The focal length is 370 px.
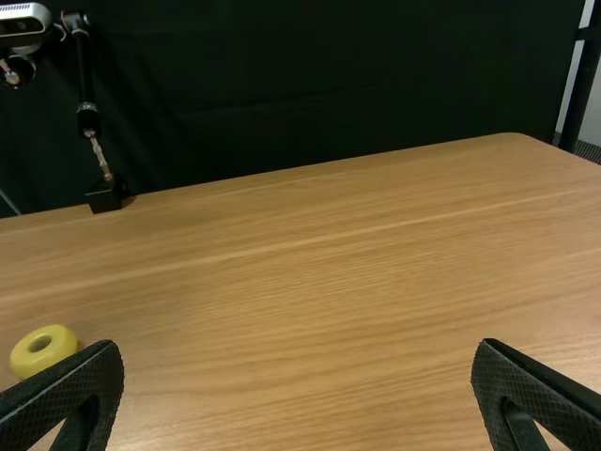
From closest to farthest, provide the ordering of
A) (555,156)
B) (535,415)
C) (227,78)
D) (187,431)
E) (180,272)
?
(535,415), (187,431), (180,272), (555,156), (227,78)

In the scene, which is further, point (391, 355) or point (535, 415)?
point (391, 355)

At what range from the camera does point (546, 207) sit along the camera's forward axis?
42.3cm

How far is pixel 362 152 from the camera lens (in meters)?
0.765

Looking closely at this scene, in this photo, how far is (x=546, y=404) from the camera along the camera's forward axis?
0.066 metres

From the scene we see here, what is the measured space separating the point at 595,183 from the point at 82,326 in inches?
24.14

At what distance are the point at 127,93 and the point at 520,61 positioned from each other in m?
0.754

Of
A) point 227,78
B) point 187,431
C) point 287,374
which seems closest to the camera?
point 187,431

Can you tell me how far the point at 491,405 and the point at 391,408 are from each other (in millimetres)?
175

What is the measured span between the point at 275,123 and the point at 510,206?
0.448 meters

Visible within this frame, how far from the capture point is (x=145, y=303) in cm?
36.5

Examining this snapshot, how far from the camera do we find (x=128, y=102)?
67.7cm

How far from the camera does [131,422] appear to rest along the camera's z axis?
0.255 m

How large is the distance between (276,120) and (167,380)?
54.9 centimetres

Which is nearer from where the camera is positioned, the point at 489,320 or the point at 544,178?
the point at 489,320

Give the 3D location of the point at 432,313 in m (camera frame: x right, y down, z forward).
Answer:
(0.116, 0.073, 0.306)

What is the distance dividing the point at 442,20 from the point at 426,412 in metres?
0.676

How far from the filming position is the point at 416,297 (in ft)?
1.065

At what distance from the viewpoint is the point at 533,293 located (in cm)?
31.1

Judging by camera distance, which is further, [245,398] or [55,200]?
[55,200]

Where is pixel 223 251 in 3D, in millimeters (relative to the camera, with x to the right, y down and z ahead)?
(-83, 28, 430)

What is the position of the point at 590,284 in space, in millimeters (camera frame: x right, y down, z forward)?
(255, 49, 311)

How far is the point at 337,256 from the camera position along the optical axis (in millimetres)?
394
